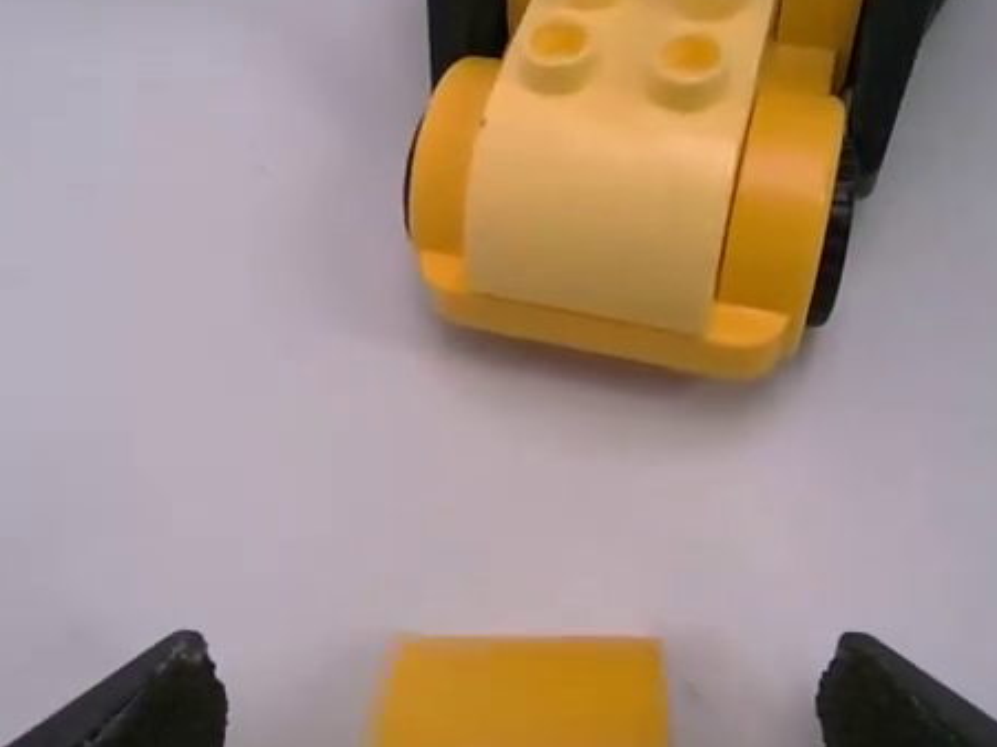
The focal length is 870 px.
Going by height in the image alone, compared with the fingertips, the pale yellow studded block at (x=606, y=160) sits higher.
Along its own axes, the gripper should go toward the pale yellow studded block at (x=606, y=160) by 1.1 cm to the right and 4.9 cm up.
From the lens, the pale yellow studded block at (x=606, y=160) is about 10.7 cm away.
